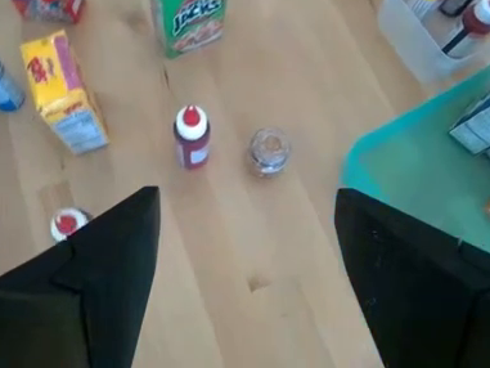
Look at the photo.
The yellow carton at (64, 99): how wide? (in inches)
1.7 in.
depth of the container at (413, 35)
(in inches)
18.7 in.
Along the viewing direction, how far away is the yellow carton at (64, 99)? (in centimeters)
34.5 cm.
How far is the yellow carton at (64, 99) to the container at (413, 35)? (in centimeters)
38.5 cm.
